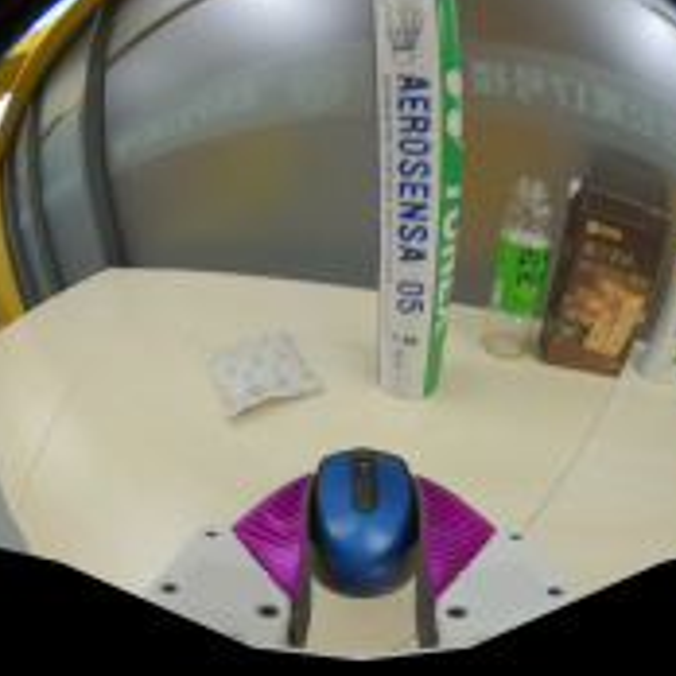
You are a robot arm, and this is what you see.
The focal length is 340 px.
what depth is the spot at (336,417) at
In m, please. around 0.322 metres
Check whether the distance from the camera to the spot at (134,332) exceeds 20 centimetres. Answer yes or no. yes
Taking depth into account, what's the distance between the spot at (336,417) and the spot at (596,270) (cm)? around 31.5 centimetres
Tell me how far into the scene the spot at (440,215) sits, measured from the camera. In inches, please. around 9.2 inches
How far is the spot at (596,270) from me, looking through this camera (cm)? around 27.6 centimetres
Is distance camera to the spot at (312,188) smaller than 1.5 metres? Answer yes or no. yes
